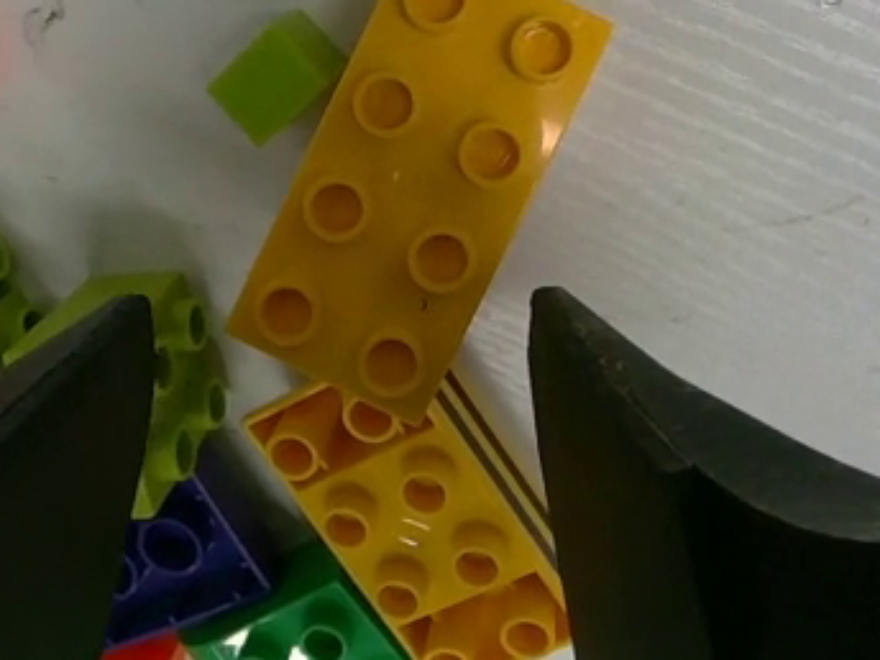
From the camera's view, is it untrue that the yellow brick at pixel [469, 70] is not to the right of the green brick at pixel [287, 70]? yes
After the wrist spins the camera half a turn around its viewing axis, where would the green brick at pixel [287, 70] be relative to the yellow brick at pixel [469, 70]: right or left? right
